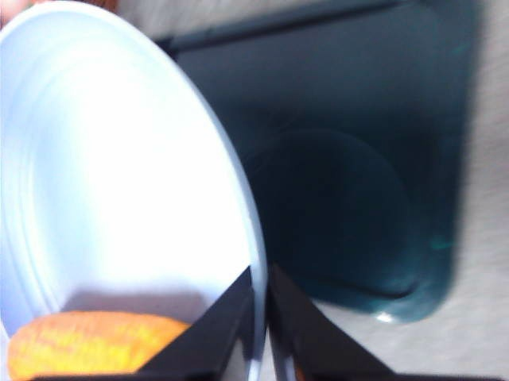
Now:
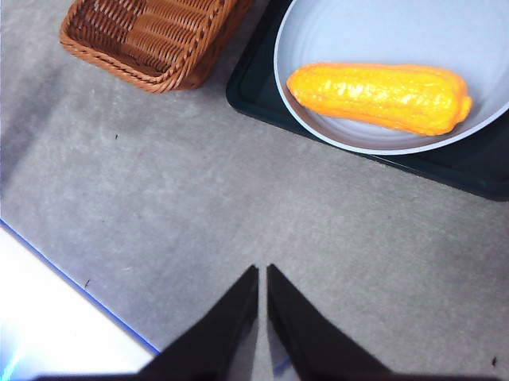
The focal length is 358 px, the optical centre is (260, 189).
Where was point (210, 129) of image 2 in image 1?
hidden
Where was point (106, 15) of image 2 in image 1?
out of view
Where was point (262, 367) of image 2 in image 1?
out of view
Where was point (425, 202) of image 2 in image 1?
hidden
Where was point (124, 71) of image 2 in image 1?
out of view
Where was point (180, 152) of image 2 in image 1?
hidden
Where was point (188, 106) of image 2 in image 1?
hidden
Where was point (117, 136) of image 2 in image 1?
hidden
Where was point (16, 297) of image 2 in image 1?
out of view
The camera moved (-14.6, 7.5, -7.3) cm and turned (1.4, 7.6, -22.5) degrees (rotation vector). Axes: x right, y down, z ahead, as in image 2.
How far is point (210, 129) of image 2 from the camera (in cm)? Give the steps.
Match in image 1: hidden, so can't triangulate
Depth ≈ 35.9 cm
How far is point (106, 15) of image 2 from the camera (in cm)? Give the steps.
Match in image 1: out of view, so can't triangulate
Depth ≈ 41.3 cm
